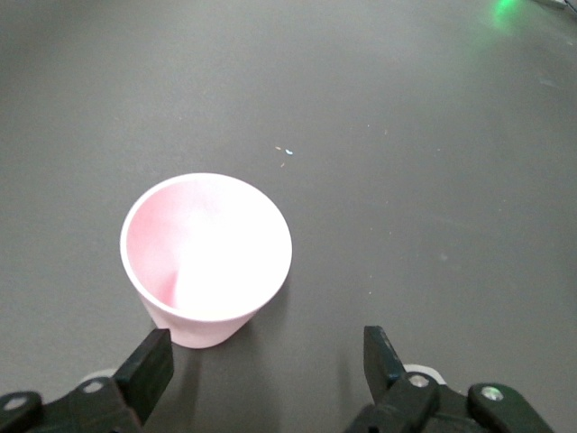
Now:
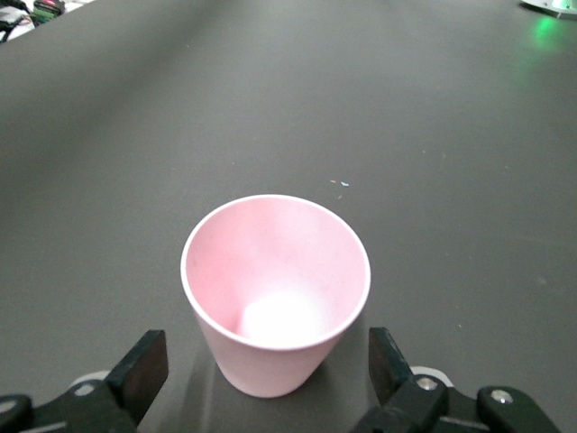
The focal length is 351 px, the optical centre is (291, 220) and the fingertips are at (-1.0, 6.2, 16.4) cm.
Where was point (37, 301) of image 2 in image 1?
out of view
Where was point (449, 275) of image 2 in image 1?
[369, 248]
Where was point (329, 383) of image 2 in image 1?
[253, 336]
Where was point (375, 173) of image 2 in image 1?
[319, 143]
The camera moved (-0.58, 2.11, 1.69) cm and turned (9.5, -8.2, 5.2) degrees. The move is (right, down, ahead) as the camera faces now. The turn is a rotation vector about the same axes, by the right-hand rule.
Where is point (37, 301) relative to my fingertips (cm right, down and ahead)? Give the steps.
Match in image 1: out of view, so can't triangulate
Estimated depth ≈ 20.2 cm
Right of the camera ≈ -14.8 cm
Down from the camera ≈ 4.7 cm
From the fingertips = (right, down, depth) - fingertips = (-14.8, 4.7, 20.2) - (-1.0, 6.2, 16.4) = (-13.8, -1.5, 3.8) cm
Would closing now pinch that exact spot? no
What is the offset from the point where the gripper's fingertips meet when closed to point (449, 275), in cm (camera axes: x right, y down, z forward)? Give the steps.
Match in image 1: (369, 248)
Lens distortion: small
Without the rotation = (369, 248) rotated by (-9.5, 8.2, -5.2) degrees = (432, 300)
Shift in y = 300 - 275 = 25 px
Pixels from centre = 300 - 220 = 80 px
Depth = (focal length · move down - pixels from centre · move ahead) / shift = (351 · 2.11 - 80 · 1.69) / 25 = (740.61 - 135.2) / 25 = 605.41 / 25 = 24.2 cm
Right of the camera = (x - centre x) · depth / focal length = (449 - 291) · 24.2 / 351 = 10.9 cm
Down from the camera = (y - centre y) · depth / focal length = (275 - 220) · 24.2 / 351 = 3.8 cm
From the fingertips = (right, down, depth) - fingertips = (10.9, 3.8, 24.2) - (-1.0, 6.2, 16.4) = (11.9, -2.4, 7.8) cm
Would closing now pinch that exact spot? no
